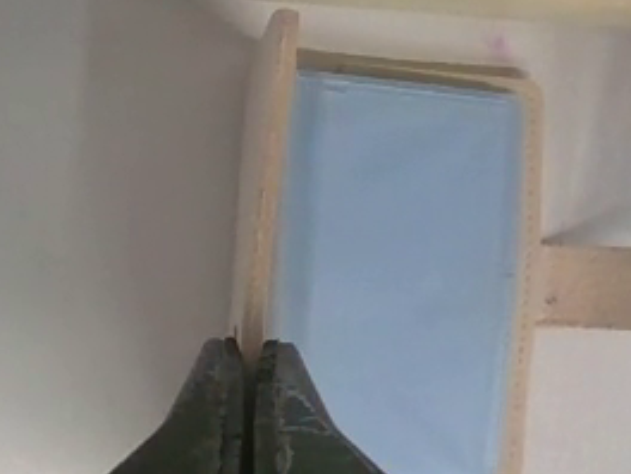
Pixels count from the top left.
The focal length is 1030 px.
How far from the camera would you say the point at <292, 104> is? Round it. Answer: 8 in
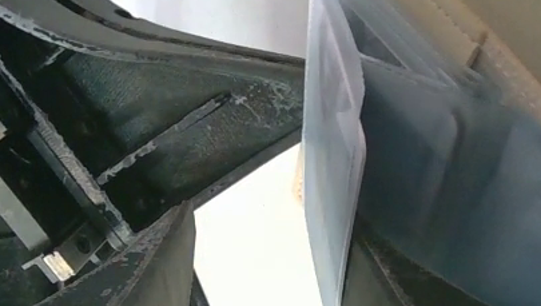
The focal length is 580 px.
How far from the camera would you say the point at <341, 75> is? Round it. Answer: 5 in
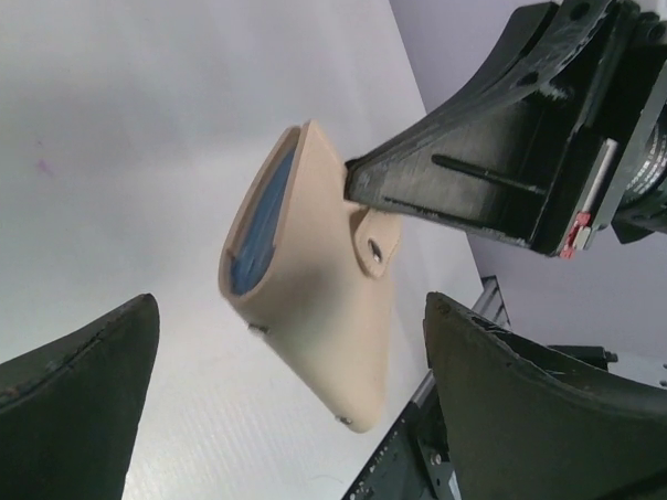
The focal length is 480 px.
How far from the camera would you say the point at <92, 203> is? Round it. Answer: 9 in
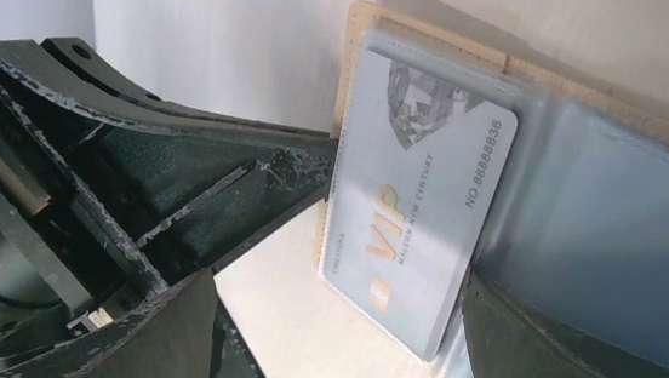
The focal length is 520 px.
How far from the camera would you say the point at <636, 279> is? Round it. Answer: 4 in
